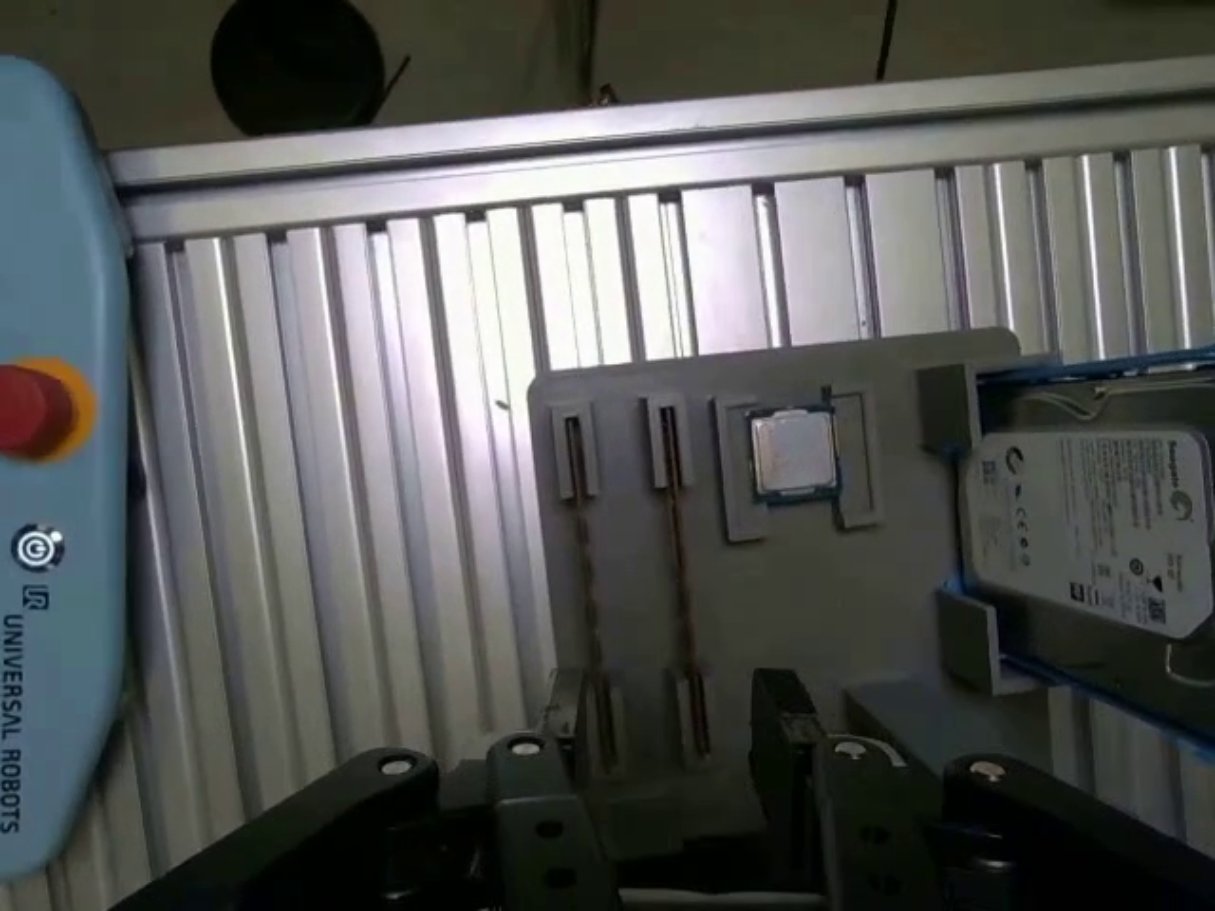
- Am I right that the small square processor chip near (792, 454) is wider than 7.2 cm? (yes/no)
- no
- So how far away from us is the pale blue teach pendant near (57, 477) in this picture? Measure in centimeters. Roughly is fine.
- About 26 cm from the camera.
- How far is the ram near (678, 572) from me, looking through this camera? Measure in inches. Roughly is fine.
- Looks like 12 in.
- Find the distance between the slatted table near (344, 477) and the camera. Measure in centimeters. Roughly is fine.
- It's 30 cm away.
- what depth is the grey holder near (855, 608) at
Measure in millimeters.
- Somewhere near 311 mm.
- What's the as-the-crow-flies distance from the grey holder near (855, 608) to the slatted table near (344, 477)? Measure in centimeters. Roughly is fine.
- It comes to 22 cm.
